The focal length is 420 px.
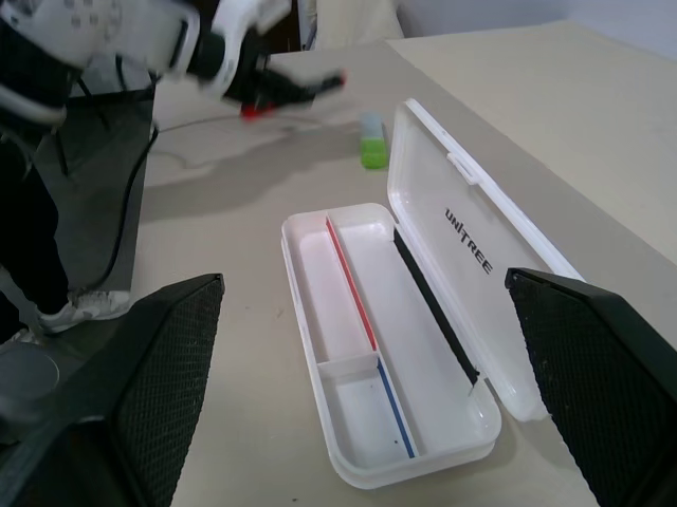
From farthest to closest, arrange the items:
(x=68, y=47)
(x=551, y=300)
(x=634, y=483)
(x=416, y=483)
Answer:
(x=68, y=47)
(x=416, y=483)
(x=551, y=300)
(x=634, y=483)

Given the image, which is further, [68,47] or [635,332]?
[68,47]

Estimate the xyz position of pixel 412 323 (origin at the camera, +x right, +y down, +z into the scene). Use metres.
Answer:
(0.052, 0.044, 0.265)

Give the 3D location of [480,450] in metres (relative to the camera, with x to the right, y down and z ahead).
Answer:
(0.074, 0.096, 0.202)

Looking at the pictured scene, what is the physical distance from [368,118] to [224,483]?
409 mm

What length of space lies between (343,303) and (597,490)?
0.704 ft

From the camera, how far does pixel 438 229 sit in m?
0.272

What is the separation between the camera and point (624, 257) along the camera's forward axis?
1.020ft

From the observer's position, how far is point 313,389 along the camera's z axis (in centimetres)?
22.6

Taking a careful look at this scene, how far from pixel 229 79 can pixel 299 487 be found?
31.2cm

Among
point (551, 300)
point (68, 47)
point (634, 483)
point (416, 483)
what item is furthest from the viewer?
point (68, 47)

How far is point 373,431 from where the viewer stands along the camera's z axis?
0.700ft

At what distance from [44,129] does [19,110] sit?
20 millimetres

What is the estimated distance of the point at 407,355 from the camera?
0.810 ft

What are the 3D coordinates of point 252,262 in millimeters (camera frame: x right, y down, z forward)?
(-59, 6, 315)

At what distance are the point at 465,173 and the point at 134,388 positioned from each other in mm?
199

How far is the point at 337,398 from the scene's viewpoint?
0.229 meters

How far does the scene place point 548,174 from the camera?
0.402 m

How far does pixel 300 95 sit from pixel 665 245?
0.336 meters

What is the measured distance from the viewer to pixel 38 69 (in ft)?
0.940

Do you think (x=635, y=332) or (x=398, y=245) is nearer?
(x=635, y=332)

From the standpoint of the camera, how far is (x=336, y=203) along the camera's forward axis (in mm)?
371

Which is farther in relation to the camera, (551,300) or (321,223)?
(321,223)
